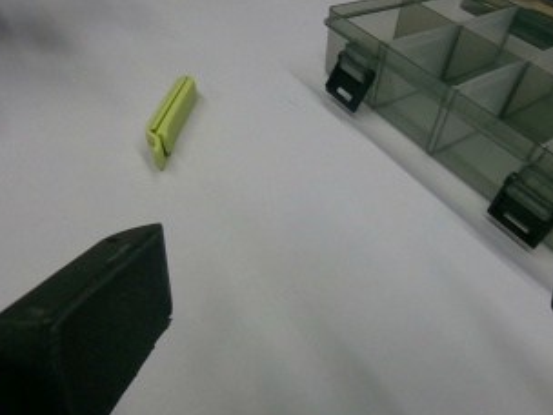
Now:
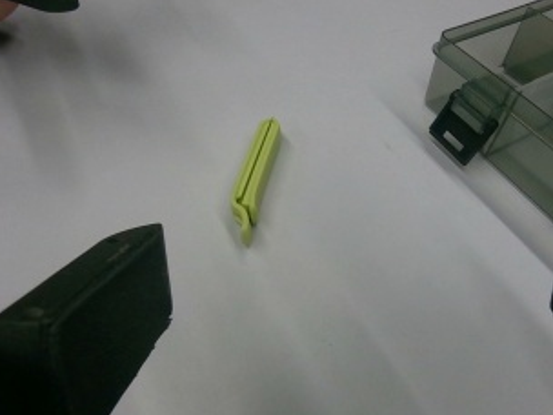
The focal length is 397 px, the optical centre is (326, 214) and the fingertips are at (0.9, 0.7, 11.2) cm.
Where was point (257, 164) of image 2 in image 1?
[173, 105]
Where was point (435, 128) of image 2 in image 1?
[330, 85]
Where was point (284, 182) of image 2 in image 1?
[198, 126]
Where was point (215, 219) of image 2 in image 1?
[133, 153]
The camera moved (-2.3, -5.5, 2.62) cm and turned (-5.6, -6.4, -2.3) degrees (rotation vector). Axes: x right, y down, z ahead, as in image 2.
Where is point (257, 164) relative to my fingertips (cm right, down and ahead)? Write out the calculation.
In image 1: (173, 105)
Lens distortion: small
Corrected for the turn = (173, 105) rotated by (5.6, 6.4, 2.3) degrees = (223, 61)
Parallax in y = 61 - 164 = -103 px
Pixels from centre = 61 - 214 = -153 px
Depth = (focal length × move down - pixels from centre × move ahead) / parallax = (397 × (-5.5) - (-153) × 2.62) / (-103) = (-2183.5 - (-400.86)) / (-103) = -1782.64 / (-103) = 17.3 cm
Right of the camera = (x - centre x) × depth / focal length = (257 - 326) × 17.3 / 397 = -3.0 cm
Down from the camera = (y - centre y) × depth / focal length = (164 - 214) × 17.3 / 397 = -2.2 cm
Offset = (right, down, depth) - fingertips = (-3.0, -2.2, 17.3) - (0.9, 0.7, 11.2) = (-3.9, -2.9, 6.1) cm
Between the fingers? no
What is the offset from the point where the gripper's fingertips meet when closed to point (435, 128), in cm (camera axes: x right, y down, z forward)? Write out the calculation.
In image 1: (330, 85)
Lens distortion: small
Corrected for the turn = (330, 85) rotated by (5.6, 6.4, 2.3) degrees = (382, 40)
Parallax in y = 40 - 128 = -88 px
Pixels from centre = 40 - 214 = -174 px
Depth = (focal length × move down - pixels from centre × move ahead) / parallax = (397 × (-5.5) - (-174) × 2.62) / (-88) = (-2183.5 - (-455.88)) / (-88) = -1727.62 / (-88) = 19.6 cm
Right of the camera = (x - centre x) × depth / focal length = (435 - 326) × 19.6 / 397 = 5.4 cm
Down from the camera = (y - centre y) × depth / focal length = (128 - 214) × 19.6 / 397 = -4.2 cm
Offset = (right, down, depth) - fingertips = (5.4, -4.2, 19.6) - (0.9, 0.7, 11.2) = (4.5, -4.9, 8.4) cm
Between the fingers? no
